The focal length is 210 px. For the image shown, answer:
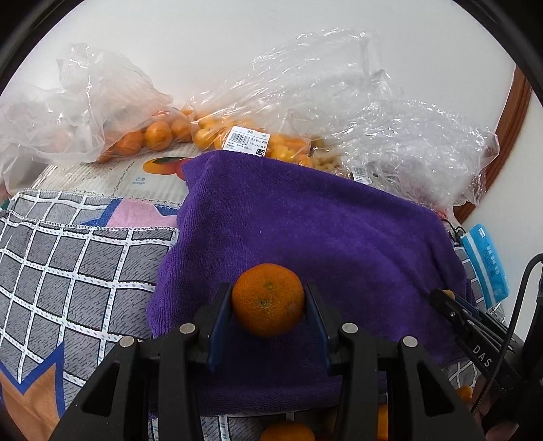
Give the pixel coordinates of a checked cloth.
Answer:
[68,264]

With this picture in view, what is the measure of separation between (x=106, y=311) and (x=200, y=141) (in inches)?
8.88

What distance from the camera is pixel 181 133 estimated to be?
0.807 feet

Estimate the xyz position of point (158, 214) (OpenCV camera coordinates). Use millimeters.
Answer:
(-98, -19, 168)

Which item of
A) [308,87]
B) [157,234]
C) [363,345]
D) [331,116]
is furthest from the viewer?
[331,116]

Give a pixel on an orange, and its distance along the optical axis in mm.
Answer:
(268, 300), 101 mm

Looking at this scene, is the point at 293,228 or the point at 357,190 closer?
the point at 293,228

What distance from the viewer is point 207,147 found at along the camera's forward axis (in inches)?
9.72

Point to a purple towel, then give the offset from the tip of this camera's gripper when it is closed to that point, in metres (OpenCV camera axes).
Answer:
(305, 221), offset (0.037, -0.050, 0.075)

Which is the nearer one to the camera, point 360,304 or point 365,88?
point 360,304

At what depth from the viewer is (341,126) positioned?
0.249m

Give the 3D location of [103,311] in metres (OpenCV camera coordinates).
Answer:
(-0.113, 0.052, 0.103)

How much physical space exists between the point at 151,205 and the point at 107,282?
0.277 ft

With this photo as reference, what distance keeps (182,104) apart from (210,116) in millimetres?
77

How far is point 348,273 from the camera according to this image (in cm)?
17.7

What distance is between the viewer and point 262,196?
0.655 ft

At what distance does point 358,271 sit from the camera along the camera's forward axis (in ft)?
0.595

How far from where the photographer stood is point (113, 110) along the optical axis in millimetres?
134

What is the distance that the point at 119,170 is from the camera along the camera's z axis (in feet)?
0.627

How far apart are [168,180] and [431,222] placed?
14.14 inches
